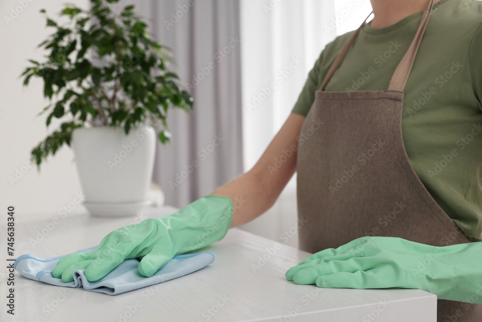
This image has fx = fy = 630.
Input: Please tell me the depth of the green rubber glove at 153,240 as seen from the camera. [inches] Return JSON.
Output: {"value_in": 32.0}
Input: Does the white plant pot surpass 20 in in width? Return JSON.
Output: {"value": false}
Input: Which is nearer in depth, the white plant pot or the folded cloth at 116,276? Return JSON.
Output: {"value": "folded cloth"}
